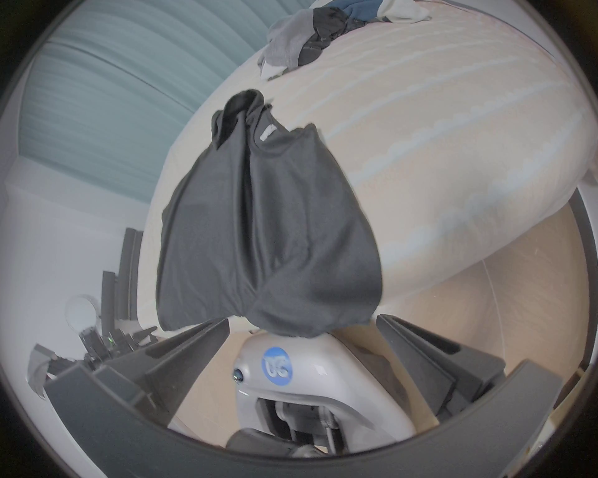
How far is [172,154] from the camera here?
0.86 metres

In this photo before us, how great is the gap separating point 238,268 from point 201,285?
11.7 centimetres

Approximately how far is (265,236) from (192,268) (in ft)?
0.65

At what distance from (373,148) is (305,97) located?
6.95 inches

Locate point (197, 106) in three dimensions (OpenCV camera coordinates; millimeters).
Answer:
(-938, -1242, 1071)

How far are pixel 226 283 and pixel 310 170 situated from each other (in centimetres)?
17.8

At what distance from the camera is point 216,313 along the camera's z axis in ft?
0.71

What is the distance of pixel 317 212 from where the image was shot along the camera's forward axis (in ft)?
0.50

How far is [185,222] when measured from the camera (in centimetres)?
33.2

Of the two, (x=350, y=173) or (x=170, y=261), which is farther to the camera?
(x=170, y=261)

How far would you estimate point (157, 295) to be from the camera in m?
0.37

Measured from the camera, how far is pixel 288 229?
16.3cm

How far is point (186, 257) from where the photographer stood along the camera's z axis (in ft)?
0.96

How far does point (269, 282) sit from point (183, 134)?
1294mm

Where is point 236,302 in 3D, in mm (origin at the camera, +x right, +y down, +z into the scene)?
(-80, 81, 192)

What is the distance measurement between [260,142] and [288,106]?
82 mm

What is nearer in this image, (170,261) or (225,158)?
(225,158)

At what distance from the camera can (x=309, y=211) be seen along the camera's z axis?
0.15m

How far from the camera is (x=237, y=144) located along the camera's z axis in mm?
260

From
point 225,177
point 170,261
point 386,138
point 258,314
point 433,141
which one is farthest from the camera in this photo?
point 170,261

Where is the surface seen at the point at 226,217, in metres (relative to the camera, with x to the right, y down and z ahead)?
(-0.109, -0.033, 0.231)

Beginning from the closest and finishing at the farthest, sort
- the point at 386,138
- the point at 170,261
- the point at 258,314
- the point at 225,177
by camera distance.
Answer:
1. the point at 386,138
2. the point at 258,314
3. the point at 225,177
4. the point at 170,261

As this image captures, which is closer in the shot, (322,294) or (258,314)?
(322,294)
